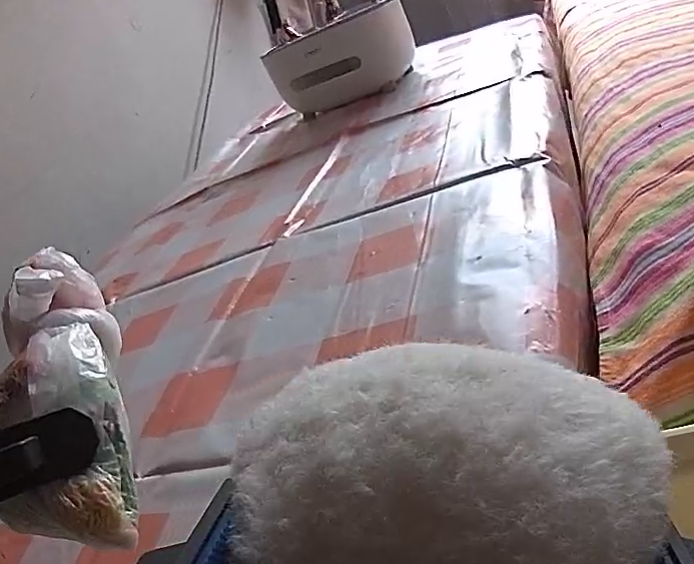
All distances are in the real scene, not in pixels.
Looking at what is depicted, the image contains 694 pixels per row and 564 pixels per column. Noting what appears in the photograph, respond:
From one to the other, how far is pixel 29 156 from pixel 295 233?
2.113 ft

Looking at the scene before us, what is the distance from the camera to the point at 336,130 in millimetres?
744

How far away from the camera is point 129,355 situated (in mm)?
453

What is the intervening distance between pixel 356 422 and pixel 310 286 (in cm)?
30.5

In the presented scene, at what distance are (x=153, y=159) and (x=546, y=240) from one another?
3.275ft

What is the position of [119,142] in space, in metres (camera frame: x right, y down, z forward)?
(-0.432, -0.265, 1.090)

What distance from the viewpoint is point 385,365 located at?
109mm

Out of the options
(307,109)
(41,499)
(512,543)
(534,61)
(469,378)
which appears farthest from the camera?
(307,109)

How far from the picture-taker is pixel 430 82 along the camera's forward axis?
75.8 cm

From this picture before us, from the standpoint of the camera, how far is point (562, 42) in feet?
2.733

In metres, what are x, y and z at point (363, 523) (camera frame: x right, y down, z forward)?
(0.002, 0.036, 0.087)

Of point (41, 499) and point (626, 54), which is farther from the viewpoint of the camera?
point (626, 54)

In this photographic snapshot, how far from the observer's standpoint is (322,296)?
15.05 inches

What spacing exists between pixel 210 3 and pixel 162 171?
560 mm

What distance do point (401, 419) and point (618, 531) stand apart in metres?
0.037

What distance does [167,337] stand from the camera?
0.443m

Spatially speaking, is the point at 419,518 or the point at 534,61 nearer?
the point at 419,518

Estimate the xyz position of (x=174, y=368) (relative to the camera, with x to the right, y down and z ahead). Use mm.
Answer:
(-115, 55, 395)

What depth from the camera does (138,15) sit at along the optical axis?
3.920 ft

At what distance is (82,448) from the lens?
164mm

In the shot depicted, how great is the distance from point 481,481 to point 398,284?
272 mm

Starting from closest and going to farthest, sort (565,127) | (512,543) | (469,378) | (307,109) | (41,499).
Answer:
(512,543) → (469,378) → (41,499) → (565,127) → (307,109)

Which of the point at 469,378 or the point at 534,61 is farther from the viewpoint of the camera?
the point at 534,61
